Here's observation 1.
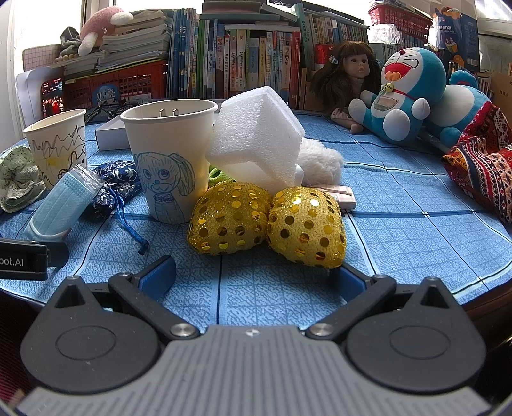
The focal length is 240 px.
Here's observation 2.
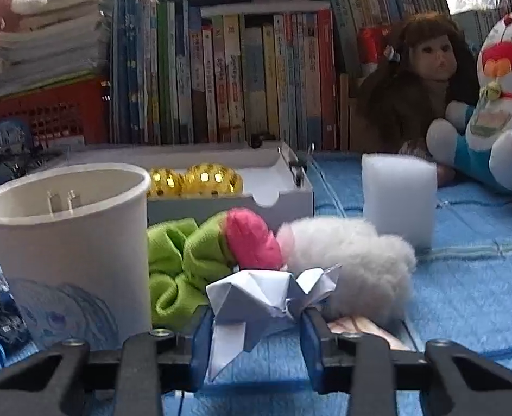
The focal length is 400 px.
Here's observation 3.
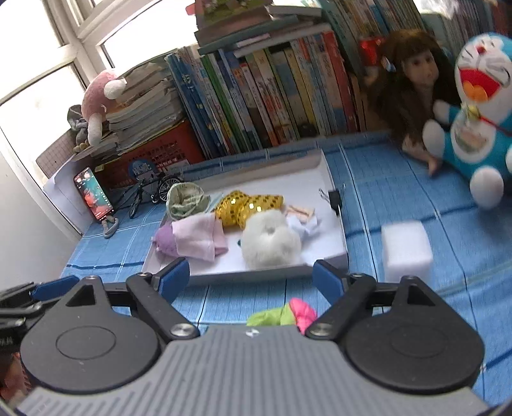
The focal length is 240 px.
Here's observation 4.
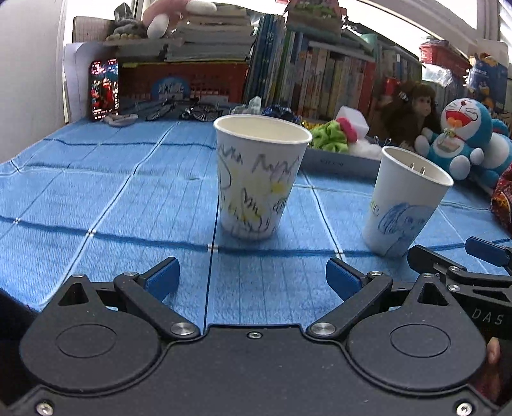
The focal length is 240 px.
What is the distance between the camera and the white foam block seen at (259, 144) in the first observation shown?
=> 149 millimetres
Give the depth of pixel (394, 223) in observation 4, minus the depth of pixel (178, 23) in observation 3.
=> -340 millimetres
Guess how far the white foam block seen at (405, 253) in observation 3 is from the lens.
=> 185 millimetres
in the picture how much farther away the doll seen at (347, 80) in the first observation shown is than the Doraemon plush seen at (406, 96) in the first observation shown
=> 125 millimetres
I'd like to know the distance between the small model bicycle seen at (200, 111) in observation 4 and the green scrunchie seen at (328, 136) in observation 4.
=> 316 millimetres
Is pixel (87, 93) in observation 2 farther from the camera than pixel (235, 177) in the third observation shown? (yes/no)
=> Yes
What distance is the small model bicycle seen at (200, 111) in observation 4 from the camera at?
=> 524 millimetres
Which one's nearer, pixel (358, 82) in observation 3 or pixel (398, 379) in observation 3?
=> Pixel (398, 379) in observation 3
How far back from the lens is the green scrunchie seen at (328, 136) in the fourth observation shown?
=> 357 millimetres
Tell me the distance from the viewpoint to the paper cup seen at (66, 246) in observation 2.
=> 129 millimetres
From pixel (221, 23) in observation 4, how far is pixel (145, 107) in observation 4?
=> 293 millimetres
